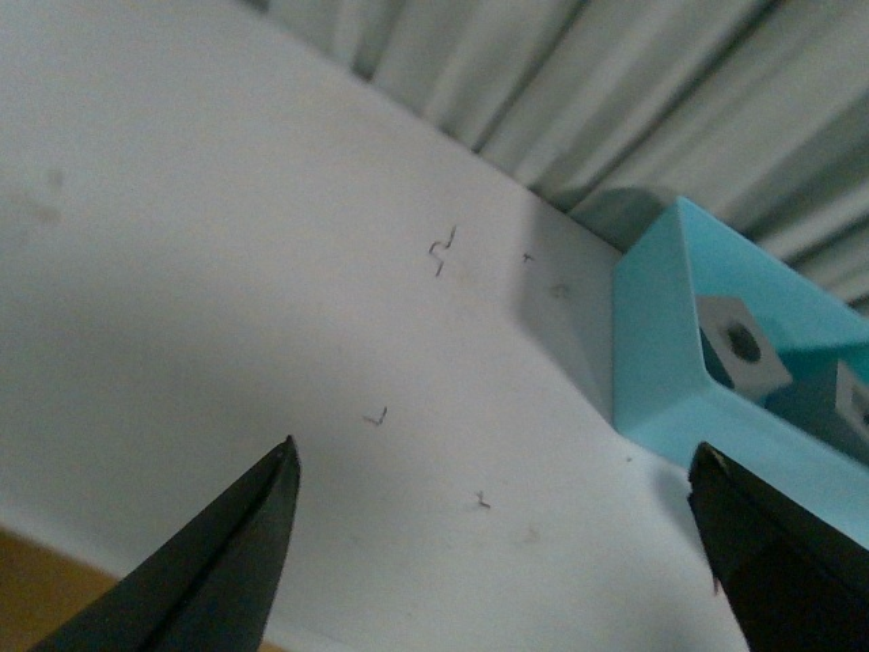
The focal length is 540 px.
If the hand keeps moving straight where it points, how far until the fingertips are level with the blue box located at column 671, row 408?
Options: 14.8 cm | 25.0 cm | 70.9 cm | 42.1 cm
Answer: 25.0 cm
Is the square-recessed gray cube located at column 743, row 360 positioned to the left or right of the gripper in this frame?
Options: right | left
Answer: right
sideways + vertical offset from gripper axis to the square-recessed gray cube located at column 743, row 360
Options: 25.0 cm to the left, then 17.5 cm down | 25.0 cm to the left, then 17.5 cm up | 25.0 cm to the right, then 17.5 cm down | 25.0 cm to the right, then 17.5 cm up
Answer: 25.0 cm to the right, then 17.5 cm down
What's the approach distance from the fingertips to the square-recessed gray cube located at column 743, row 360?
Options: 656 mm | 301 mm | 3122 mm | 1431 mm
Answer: 301 mm
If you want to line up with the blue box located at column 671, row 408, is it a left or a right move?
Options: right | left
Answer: right
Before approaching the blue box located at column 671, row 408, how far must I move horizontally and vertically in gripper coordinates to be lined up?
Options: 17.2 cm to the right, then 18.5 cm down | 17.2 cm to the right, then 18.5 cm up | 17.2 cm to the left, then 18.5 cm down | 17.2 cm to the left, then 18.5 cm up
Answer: 17.2 cm to the right, then 18.5 cm down
